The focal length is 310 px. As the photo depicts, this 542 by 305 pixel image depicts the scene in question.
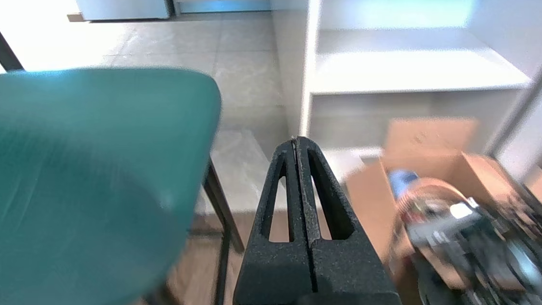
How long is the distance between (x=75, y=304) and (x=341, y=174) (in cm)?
85.9

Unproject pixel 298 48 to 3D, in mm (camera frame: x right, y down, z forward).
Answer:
(78, -287, 860)

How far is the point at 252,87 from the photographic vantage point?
167.1 centimetres

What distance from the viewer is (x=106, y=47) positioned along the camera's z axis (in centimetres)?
207.0

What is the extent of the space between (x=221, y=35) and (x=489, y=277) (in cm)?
206.7

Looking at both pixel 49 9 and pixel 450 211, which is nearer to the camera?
pixel 450 211

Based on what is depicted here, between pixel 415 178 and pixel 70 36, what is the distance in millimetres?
2432

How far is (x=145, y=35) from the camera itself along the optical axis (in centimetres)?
219.2

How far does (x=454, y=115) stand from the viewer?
1.113m

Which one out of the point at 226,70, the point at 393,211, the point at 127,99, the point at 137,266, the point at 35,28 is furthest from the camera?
the point at 35,28

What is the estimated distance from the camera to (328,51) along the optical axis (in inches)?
35.70

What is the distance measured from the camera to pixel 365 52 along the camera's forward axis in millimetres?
898

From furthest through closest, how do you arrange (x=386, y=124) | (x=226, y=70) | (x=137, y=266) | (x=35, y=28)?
(x=35, y=28) → (x=226, y=70) → (x=386, y=124) → (x=137, y=266)

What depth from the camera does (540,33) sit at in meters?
0.768

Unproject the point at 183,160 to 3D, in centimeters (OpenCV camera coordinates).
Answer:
(-10.1, 0.9, 35.9)

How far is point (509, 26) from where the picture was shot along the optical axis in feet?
2.798

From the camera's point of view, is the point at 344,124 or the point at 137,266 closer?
the point at 137,266

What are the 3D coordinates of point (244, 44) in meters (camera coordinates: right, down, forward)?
(-0.168, -0.709, 2.050)

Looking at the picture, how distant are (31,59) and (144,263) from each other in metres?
2.280

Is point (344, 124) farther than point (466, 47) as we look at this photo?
Yes

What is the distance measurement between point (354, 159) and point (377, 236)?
346 mm

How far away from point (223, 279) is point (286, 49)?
2.999ft

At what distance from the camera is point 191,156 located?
37.0 cm
